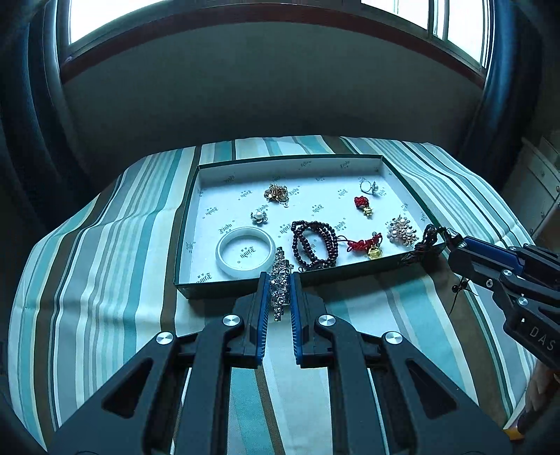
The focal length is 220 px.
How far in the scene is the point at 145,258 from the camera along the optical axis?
23.9 cm

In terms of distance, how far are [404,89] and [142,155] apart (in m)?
1.065

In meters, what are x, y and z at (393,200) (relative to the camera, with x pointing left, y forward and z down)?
(-0.190, 0.320, -0.044)

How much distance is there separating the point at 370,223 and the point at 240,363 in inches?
10.52

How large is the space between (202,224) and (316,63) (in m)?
0.638

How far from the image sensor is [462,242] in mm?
116

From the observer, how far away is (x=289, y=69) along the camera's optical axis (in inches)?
21.84

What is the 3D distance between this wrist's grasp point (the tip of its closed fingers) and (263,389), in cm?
11.0

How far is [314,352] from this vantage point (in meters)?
0.065

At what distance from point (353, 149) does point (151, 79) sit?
0.643m

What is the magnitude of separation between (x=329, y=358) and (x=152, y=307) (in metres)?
0.210

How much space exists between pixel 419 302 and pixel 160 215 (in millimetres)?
372

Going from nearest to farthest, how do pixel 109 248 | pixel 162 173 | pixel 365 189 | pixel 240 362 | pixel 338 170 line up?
pixel 240 362
pixel 109 248
pixel 365 189
pixel 338 170
pixel 162 173

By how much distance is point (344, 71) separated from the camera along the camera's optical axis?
57.8 centimetres

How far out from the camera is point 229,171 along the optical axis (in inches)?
13.16

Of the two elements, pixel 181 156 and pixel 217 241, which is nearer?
pixel 217 241

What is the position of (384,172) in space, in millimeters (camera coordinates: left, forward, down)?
(-194, 356, -101)

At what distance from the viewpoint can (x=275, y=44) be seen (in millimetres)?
482

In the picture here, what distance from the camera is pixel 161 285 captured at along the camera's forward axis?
0.709ft

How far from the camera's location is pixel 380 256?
24.1 centimetres

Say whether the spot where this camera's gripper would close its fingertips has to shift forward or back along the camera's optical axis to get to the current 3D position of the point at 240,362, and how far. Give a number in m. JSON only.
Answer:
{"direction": "back", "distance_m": 0.066}

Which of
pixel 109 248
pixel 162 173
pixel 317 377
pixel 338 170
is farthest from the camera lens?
pixel 162 173

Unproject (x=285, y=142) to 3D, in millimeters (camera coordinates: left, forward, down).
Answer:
(-13, 457, -189)

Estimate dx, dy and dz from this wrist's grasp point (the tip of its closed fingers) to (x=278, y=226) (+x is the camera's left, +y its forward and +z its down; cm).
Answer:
(0.1, 14.8, -3.6)

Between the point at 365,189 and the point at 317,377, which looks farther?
the point at 365,189

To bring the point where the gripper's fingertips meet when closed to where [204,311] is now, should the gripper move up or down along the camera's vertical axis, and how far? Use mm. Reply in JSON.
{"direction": "down", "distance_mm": 51}

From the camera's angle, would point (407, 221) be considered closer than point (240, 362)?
No
